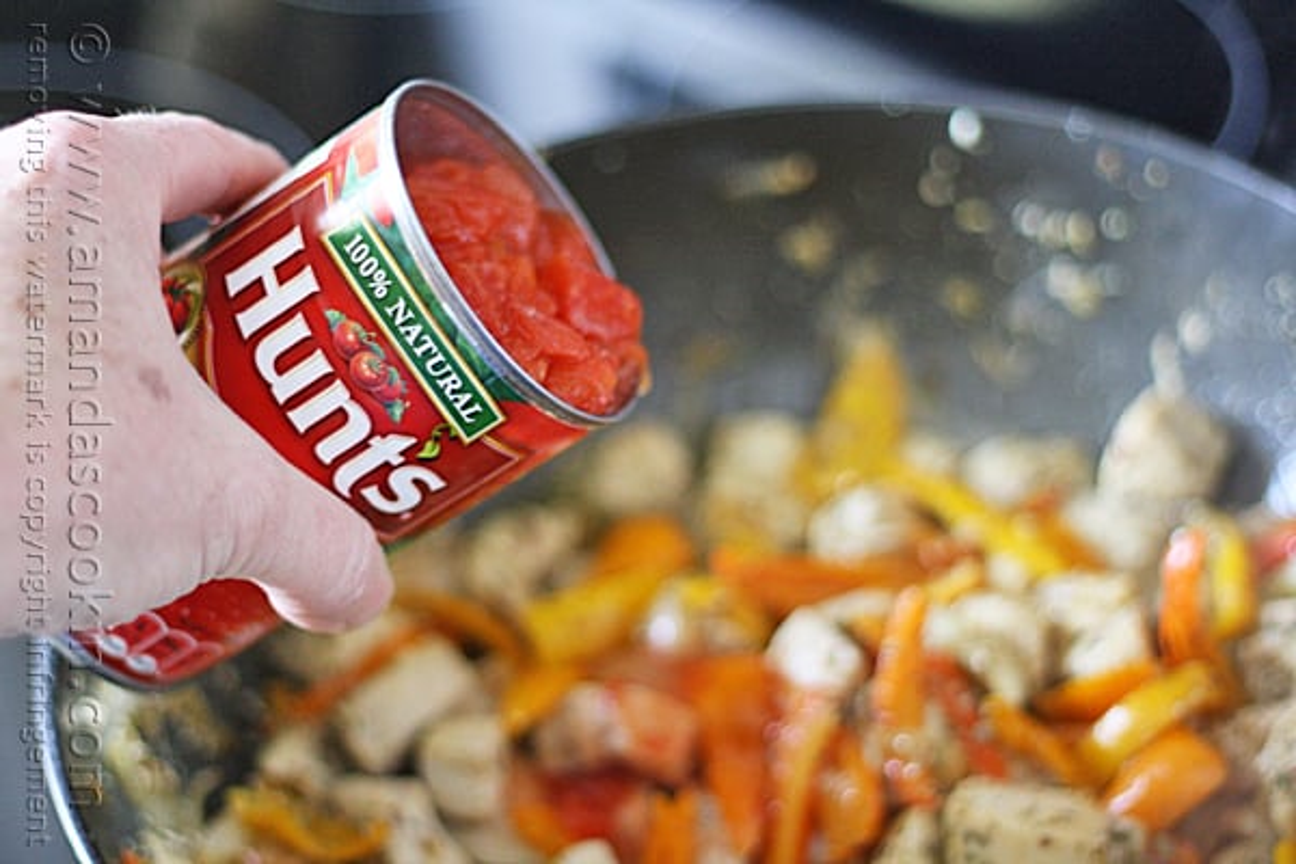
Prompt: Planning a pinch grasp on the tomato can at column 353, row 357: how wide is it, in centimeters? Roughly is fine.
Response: 8 centimeters.

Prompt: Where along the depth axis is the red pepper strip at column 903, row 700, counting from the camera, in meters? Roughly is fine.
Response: 0.53 meters.

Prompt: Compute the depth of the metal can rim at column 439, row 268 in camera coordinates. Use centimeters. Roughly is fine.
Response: 41 centimeters.

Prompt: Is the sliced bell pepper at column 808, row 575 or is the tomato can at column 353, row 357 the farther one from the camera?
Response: The sliced bell pepper.

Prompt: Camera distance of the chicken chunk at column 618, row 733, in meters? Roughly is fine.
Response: 0.54 meters.

